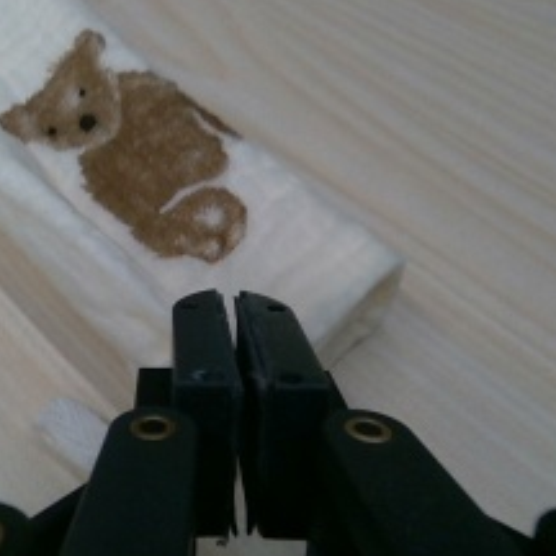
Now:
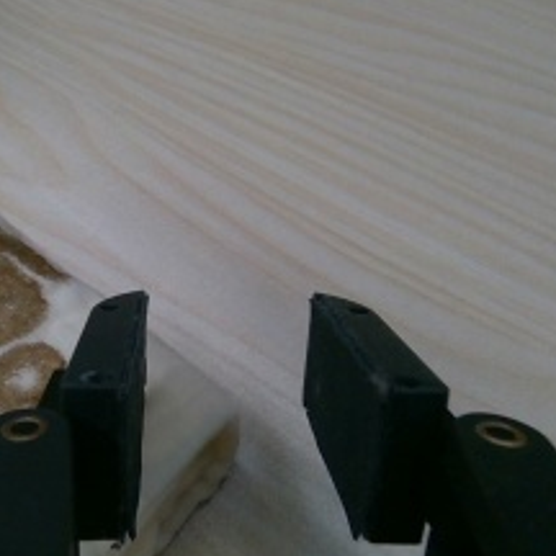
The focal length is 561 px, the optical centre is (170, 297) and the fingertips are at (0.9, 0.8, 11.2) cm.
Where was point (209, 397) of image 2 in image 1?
[370, 252]
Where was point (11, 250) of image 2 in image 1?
[193, 108]
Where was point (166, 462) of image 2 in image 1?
[333, 303]
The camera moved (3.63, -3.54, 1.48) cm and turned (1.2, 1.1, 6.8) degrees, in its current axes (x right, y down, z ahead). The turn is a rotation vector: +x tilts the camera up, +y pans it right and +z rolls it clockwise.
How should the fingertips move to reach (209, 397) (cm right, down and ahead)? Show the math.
Same point in image 1: (370, 252)
Lens distortion: small
With the camera's turn undone = (370, 252) rotated by (-1.2, -1.1, -6.8) degrees = (352, 242)
Parallax in y = 242 − 397 = -155 px
Pixels from centre = 242 − 297 = -55 px
Depth = (focal length × move down − pixels from centre × move ahead) ÷ parallax = (561 × (-3.54) − (-55) × 1.48) ÷ (-155) = (-1985.94 − (-81.4)) ÷ (-155) = -1904.54 ÷ (-155) = 12.3 cm
Right of the camera = (x − centre x) × depth ÷ focal length = (209 − 170) × 12.3 ÷ 561 = 0.9 cm
Down from the camera = (y − centre y) × depth ÷ focal length = (397 − 297) × 12.3 ÷ 561 = 2.2 cm
From the fingertips = (right, down, depth) − fingertips = (0.9, 2.2, 12.3) − (0.9, 0.8, 11.2) = (0.0, 1.4, 1.1) cm
Would closing now pinch that exact spot? maybe
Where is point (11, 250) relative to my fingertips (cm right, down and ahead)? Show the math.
Same point in image 1: (193, 108)
Lens distortion: small
With the camera's turn undone = (193, 108) rotated by (-1.2, -1.1, -6.8) degrees = (160, 120)
Parallax in x = 160 − 11 = 149 px
Pixels from centre = 160 − 170 = -10 px
Depth = (focal length × move right − pixels from centre × move ahead) ÷ parallax = (561 × 3.63 − (-10) × 1.48) ÷ 149 = (2036.43 − (-14.8)) ÷ 149 = 2051.23 ÷ 149 = 13.8 cm
Right of the camera = (x − centre x) × depth ÷ focal length = (11 − 170) × 13.8 ÷ 561 = -3.9 cm
Down from the camera = (y − centre y) × depth ÷ focal length = (250 − 297) × 13.8 ÷ 561 = -1.2 cm
From the fingertips = (right, down, depth) − fingertips = (-3.9, -1.2, 13.8) − (0.9, 0.8, 11.2) = (-4.8, -2.0, 2.6) cm
Would closing now pinch that exact spot? no
